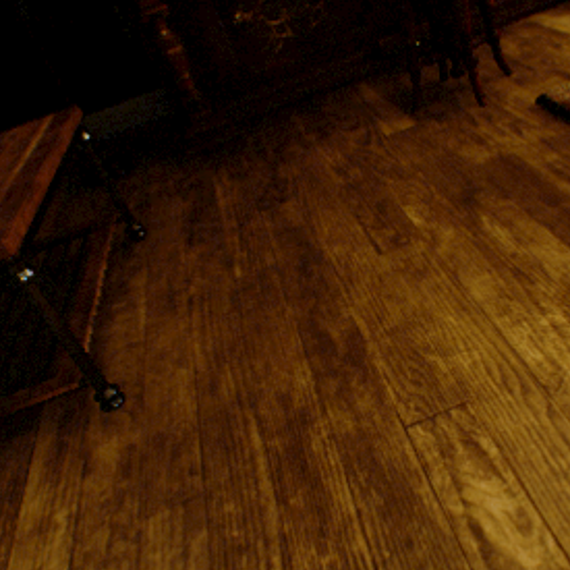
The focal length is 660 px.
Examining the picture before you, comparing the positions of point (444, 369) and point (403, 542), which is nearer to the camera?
point (403, 542)

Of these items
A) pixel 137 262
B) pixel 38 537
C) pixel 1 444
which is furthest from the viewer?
pixel 137 262

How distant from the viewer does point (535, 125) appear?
2445 mm

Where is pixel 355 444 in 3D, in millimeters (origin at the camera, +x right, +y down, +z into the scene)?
(161, 355, 1442)

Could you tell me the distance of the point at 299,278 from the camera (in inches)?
83.9

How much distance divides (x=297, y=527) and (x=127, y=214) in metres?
1.77

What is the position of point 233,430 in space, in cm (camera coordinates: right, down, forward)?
(-12, 36, 164)

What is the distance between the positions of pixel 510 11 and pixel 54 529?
11.0 feet

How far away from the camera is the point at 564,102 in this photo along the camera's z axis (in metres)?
2.44

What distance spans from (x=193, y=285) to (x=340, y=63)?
1846 mm

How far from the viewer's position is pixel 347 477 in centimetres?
137

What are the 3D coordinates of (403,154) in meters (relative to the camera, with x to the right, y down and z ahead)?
(0.49, -0.52, 2.65)

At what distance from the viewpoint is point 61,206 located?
3.61 metres

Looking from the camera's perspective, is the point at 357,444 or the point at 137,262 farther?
the point at 137,262

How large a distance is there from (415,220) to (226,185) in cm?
113

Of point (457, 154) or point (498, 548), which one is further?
point (457, 154)

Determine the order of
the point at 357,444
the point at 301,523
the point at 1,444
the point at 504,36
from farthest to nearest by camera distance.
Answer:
the point at 504,36 > the point at 1,444 > the point at 357,444 > the point at 301,523

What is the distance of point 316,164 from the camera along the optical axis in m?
2.88

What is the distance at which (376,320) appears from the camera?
180cm

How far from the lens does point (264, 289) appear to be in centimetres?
216

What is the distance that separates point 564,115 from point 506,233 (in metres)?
0.77

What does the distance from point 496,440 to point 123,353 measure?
1.25 metres

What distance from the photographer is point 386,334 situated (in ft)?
5.66
